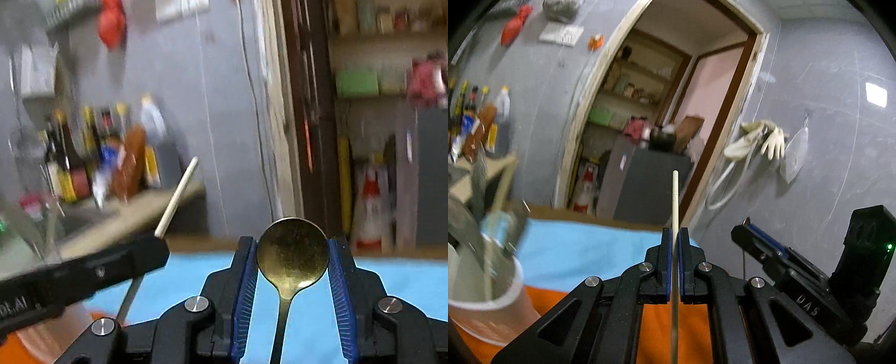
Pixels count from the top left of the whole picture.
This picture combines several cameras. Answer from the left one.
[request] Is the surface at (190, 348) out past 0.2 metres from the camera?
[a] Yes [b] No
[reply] [b] No
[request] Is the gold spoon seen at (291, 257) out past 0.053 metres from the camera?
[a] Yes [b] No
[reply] [a] Yes
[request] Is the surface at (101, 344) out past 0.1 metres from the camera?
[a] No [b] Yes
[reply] [a] No
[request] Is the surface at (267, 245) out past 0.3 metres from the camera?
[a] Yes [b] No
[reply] [b] No
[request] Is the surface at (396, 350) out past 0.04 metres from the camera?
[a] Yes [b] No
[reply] [a] Yes
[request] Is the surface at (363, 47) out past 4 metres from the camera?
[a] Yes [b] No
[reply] [b] No
